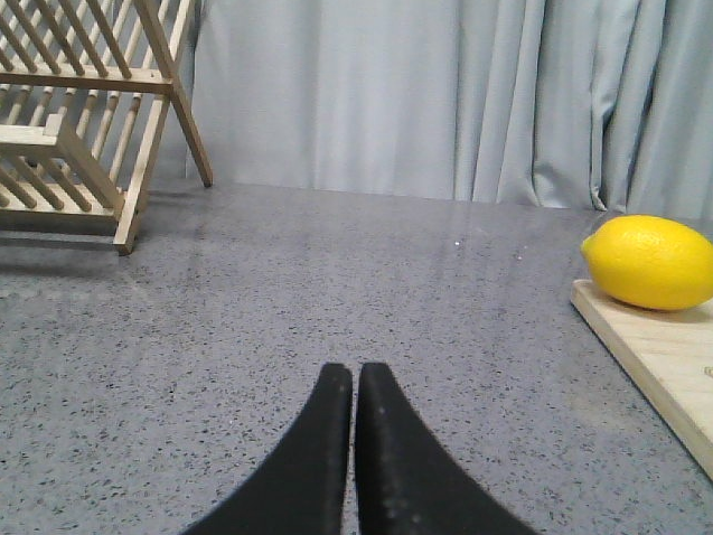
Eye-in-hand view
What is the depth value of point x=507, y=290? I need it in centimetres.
45.7

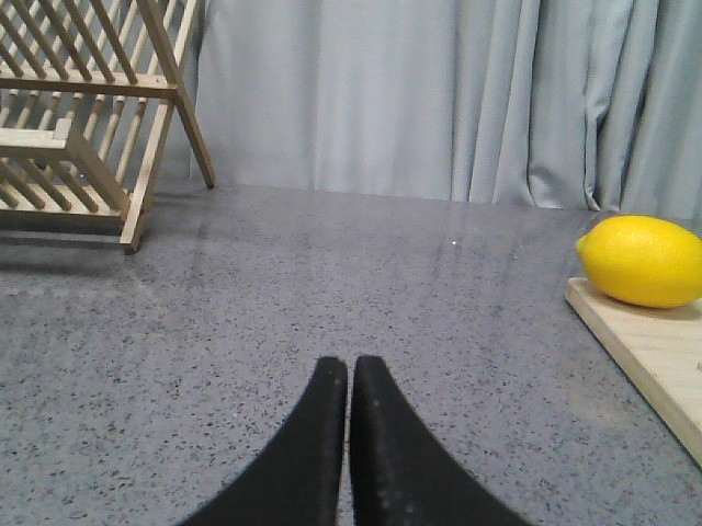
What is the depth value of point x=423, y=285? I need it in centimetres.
44.9

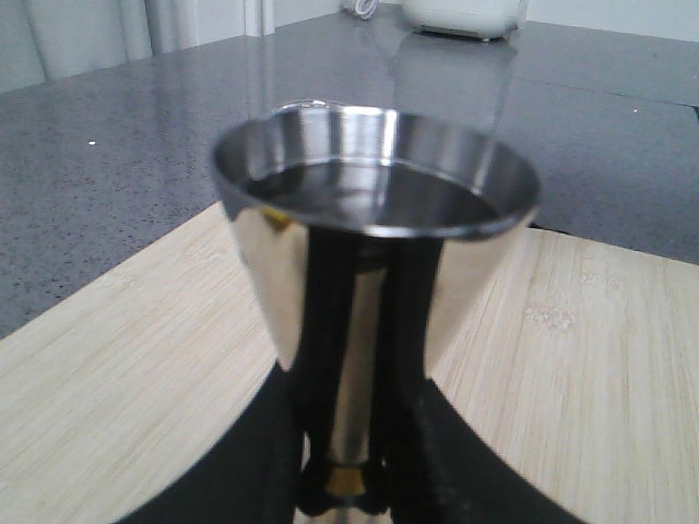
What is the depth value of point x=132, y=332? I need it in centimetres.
21.5

